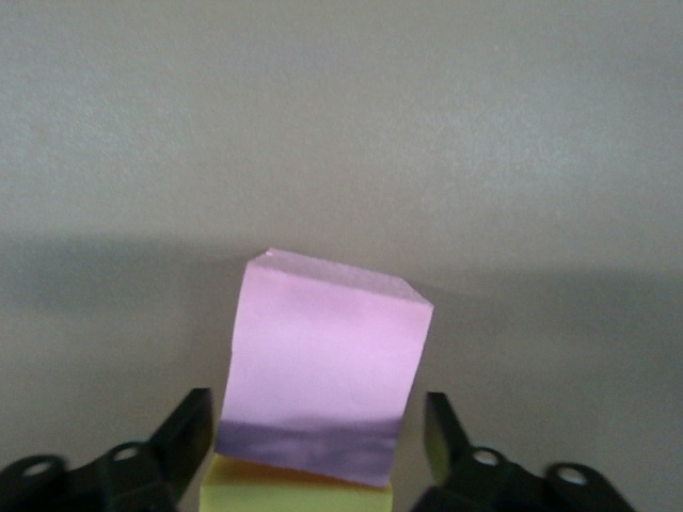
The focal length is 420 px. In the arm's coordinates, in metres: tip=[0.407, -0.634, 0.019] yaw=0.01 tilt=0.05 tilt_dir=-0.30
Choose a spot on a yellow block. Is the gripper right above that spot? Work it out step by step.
Yellow block: pixel (300, 493)
Where the gripper would land: (318, 416)
Gap right in the picture ≈ -0.006 m
Gap up in the picture ≈ -0.009 m
Picture right, in the arm's axes = (cos(yaw), sin(yaw)) = (cos(0.01), sin(0.01)) = (1.000, 0.010)
Picture up, in the arm's axes = (-sin(yaw), cos(yaw)) = (-0.010, 1.000)
Move = gap right · picture right + gap up · picture up = -0.006 · (1.000, 0.010) + (-0.009) · (-0.010, 1.000) = (-0.006, -0.009) m
Goal = tip + move = (0.407, -0.634) + (-0.006, -0.009) = (0.401, -0.643) m
Length of the move = √((-0.006)² + (-0.009)²) = 0.011 m
Lined up (within 0.02 m)? 0.011 < 0.02, so yes
